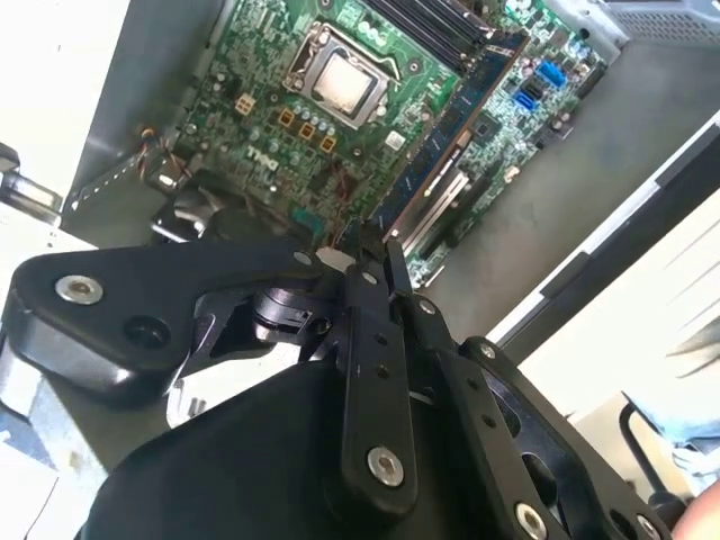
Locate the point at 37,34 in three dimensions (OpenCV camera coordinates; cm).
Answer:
(-13.6, -9.9, 18.6)

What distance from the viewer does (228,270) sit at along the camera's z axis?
0.092 m

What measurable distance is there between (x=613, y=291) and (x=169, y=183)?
0.293 m

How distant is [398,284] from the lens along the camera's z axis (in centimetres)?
13.1

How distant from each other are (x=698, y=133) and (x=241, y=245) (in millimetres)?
213

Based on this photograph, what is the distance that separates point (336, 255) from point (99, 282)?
0.071 metres

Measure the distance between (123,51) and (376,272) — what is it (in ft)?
0.537

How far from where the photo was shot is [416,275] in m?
0.415

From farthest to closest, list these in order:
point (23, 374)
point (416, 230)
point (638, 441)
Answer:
point (638, 441) > point (416, 230) > point (23, 374)

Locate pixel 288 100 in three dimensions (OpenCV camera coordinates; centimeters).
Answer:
(-5.3, -12.8, 33.6)

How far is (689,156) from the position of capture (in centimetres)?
20.2

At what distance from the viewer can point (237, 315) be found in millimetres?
104

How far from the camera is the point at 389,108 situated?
13.33 inches

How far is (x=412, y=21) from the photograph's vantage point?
0.995 ft

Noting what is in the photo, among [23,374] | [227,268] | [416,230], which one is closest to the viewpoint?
[23,374]

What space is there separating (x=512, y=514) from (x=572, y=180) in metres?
0.287

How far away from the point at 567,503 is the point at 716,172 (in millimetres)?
192

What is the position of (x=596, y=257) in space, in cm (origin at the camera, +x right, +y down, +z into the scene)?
(12.3, -0.6, 22.9)

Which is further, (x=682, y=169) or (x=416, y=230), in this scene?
(x=416, y=230)

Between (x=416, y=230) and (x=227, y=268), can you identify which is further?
(x=416, y=230)

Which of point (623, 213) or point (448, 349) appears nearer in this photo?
point (448, 349)

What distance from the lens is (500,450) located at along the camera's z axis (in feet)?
0.245

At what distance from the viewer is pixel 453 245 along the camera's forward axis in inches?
15.68
